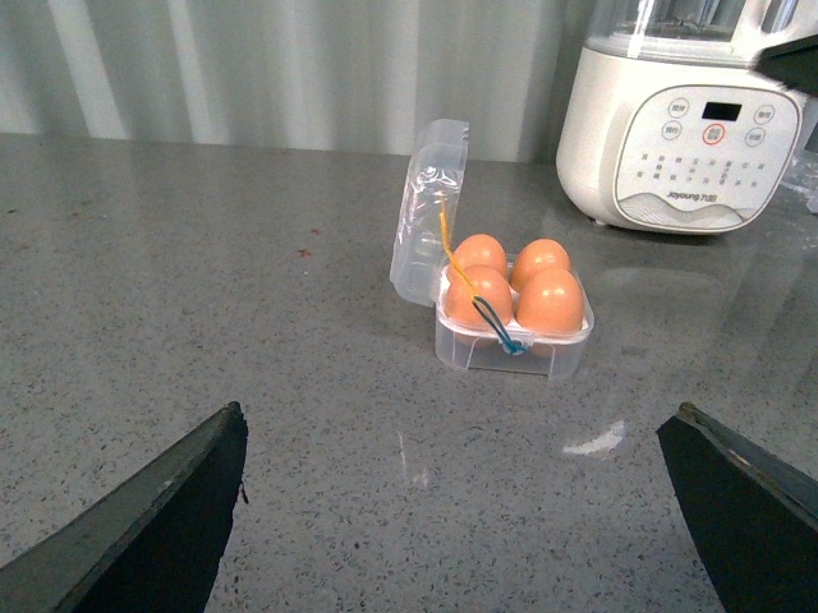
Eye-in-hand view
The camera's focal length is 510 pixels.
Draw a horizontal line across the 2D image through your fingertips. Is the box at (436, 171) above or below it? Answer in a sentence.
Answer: The box at (436, 171) appears above the fingertips in the 2D image.
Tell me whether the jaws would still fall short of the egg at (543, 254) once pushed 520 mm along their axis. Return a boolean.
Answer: false
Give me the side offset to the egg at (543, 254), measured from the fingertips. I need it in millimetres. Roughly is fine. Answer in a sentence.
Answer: The TCP must translate sideways to align with the egg at (543, 254), by 84 mm to the right.
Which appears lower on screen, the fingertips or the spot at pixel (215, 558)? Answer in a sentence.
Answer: The spot at pixel (215, 558) is lower in the 2D image.
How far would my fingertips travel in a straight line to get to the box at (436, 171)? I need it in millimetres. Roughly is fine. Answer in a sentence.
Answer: Measured at the fingertips, my distance to the box at (436, 171) is 198 mm.
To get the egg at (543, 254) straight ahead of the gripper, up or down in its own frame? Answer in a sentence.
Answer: For pointing at the egg at (543, 254), the required vertical shift in the gripper frame is down.
